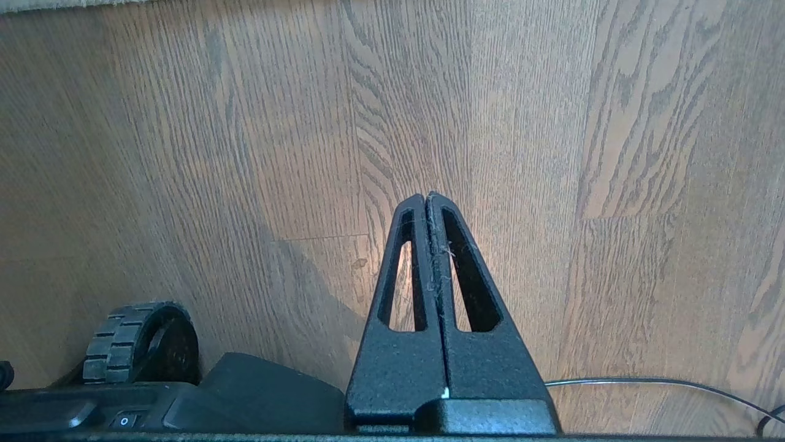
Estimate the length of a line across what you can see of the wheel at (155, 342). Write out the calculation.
Real size ≈ 12.2 cm
Edges: (90, 342), (197, 342)
Apparent size = 197 - 90 = 107 px
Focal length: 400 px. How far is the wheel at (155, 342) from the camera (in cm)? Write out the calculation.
Depth = focal length · real size / apparent size = 400 · 12.2 / 107 = 45.6 cm
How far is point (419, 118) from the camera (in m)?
0.43
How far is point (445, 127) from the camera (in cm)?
43.3
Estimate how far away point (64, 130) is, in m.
0.44
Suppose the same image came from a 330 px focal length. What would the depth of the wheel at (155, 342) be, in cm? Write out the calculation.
Depth = focal length · real size / apparent size = 330 · 12.2 / 107 = 37.6 cm
